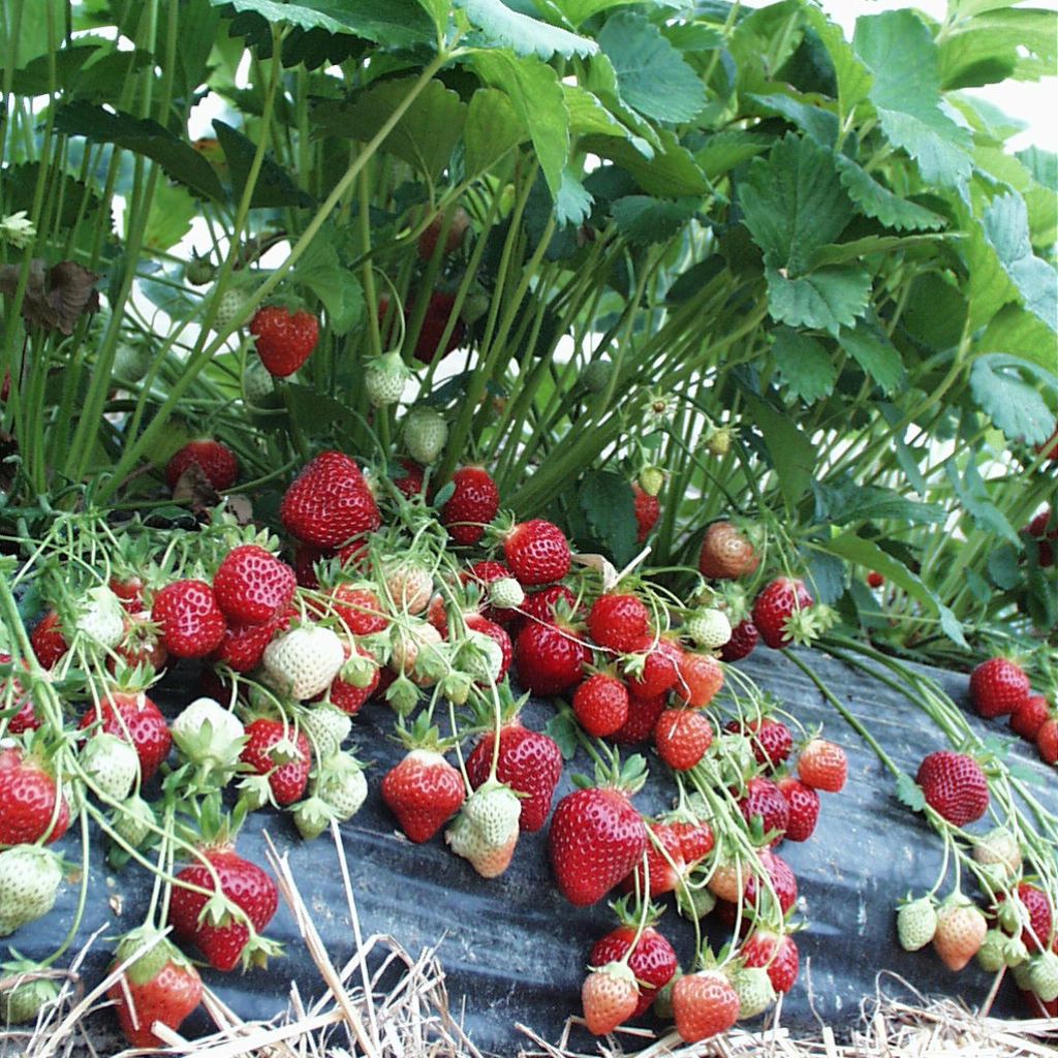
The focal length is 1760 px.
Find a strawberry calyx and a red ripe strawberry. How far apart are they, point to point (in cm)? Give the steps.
Strawberry calyx: at (147, 954), depth ≈ 55.5 cm
Red ripe strawberry: at (236, 891), depth ≈ 58.3 cm
Gap across the image ≈ 2.7 cm
Depth gap = 58.3 - 55.5 = 2.8 cm
Distance = sqrt(gap across the image^2 + depth gap^2) = sqrt(2.7^2 + 2.8^2) = 3.9 cm
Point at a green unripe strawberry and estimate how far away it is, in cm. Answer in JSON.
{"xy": [210, 738], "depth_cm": 59.7}
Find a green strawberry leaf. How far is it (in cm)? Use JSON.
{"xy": [912, 95], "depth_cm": 78.6}
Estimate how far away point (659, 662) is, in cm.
74.3
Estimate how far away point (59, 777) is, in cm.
54.5
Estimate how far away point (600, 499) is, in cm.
86.0
